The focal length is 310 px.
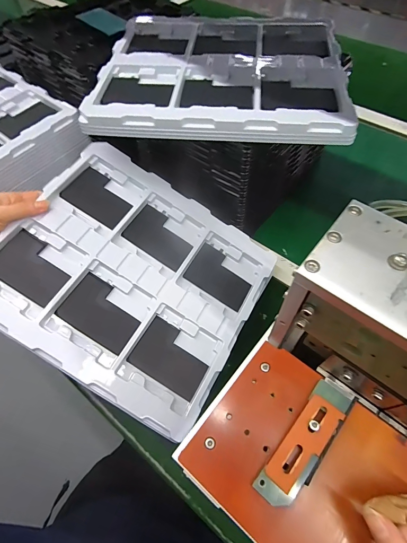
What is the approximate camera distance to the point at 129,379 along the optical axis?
0.344 meters

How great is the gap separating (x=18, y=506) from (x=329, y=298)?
33.68 inches

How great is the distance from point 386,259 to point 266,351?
14.7 cm

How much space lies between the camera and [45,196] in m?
0.397

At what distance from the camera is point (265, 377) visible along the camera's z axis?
295 millimetres

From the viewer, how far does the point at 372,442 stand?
26.4cm

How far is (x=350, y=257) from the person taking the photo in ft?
0.666

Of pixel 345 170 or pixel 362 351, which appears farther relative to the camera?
pixel 345 170

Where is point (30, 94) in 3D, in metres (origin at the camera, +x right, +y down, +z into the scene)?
(-0.290, -0.296, 0.513)

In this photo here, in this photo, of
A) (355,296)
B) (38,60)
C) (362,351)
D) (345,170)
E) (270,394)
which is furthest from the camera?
(345,170)

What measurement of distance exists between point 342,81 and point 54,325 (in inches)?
17.76

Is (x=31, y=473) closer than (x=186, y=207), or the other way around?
(x=186, y=207)

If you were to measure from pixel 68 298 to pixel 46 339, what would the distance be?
0.170ft

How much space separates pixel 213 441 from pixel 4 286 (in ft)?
0.941

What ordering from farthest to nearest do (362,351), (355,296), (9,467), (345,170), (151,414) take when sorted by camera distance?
(9,467)
(345,170)
(151,414)
(362,351)
(355,296)

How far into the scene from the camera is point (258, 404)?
28.5 cm

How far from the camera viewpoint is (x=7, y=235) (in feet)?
1.214

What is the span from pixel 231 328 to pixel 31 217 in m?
0.287

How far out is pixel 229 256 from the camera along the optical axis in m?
0.442

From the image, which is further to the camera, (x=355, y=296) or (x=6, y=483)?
(x=6, y=483)

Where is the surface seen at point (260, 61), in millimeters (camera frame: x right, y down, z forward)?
(77, -283, 411)

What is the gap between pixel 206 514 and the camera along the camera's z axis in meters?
0.332

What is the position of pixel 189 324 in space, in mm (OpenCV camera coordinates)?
(-17, 67, 386)
